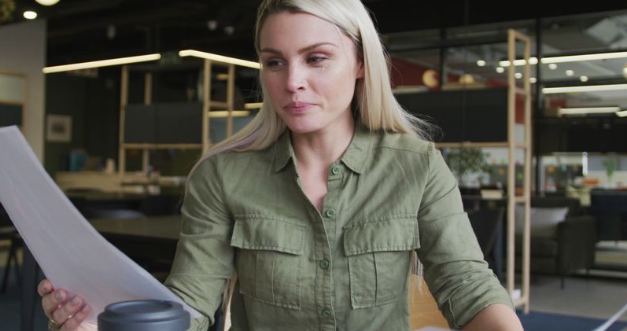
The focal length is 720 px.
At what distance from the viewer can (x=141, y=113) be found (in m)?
8.96

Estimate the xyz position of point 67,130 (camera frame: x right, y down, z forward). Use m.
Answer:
(-5.14, -0.72, 14.86)

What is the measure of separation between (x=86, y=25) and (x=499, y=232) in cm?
813

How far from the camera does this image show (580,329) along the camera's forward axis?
19.2 feet

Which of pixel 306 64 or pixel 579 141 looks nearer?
pixel 306 64

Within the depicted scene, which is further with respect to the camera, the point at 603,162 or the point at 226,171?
the point at 603,162

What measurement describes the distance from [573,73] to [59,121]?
10.2 meters

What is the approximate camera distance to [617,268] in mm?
8850

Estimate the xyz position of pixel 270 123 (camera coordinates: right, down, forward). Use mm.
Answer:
(-98, -95, 1626)

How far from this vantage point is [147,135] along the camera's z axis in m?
8.91

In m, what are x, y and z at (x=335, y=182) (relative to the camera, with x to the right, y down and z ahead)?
(0.05, 0.04, 1.54)

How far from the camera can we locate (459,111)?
6583 mm

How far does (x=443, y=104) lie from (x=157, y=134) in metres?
3.76

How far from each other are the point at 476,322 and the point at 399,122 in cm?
52

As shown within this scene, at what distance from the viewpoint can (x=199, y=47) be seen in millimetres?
11280

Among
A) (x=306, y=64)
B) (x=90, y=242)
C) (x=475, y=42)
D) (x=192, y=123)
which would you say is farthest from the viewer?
(x=192, y=123)

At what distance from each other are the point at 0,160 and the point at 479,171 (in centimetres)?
844

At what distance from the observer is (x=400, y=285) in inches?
60.7

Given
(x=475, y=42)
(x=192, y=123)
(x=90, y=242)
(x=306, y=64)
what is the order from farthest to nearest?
(x=192, y=123)
(x=475, y=42)
(x=306, y=64)
(x=90, y=242)

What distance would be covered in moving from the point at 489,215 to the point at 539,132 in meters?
4.25

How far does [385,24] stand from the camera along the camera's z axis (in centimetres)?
1046

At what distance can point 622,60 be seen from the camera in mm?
8978

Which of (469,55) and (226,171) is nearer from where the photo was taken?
(226,171)
